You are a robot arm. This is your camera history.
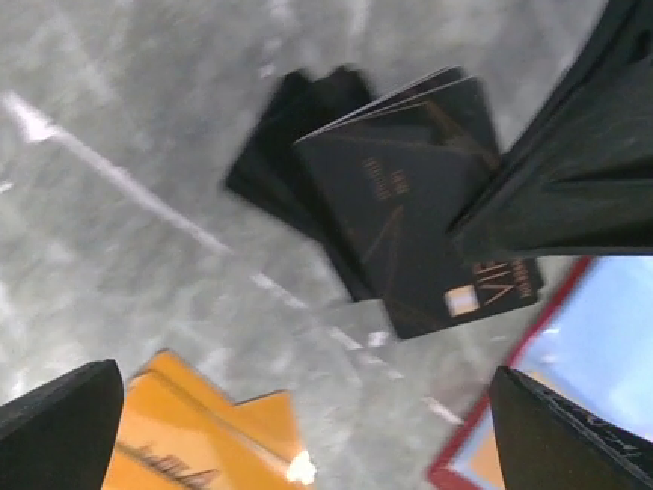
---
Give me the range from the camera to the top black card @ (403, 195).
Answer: Approximately 210mm
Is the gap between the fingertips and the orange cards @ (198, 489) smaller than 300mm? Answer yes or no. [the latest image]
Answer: Yes
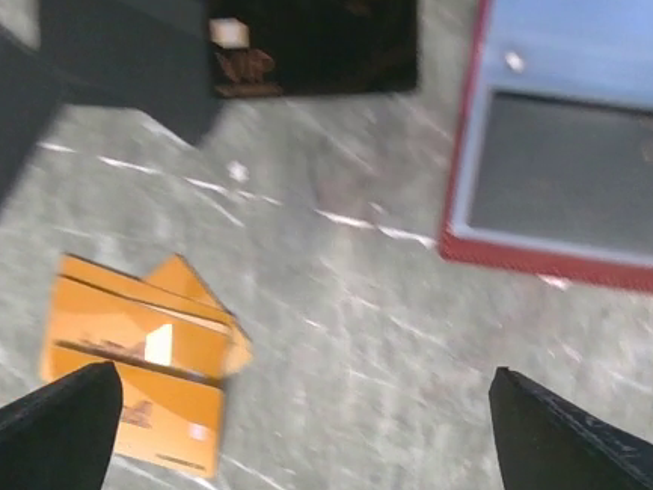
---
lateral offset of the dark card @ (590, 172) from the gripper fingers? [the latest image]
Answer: 105mm right
